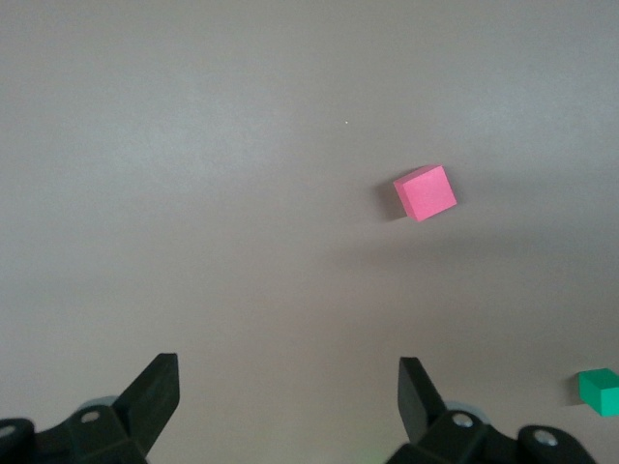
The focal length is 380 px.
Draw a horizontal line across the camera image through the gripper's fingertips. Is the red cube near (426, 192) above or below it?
above
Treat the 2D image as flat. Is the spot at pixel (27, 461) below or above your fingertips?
below
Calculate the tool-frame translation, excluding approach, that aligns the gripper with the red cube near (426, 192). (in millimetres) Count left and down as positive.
(-167, -91)
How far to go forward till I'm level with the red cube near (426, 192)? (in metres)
0.363
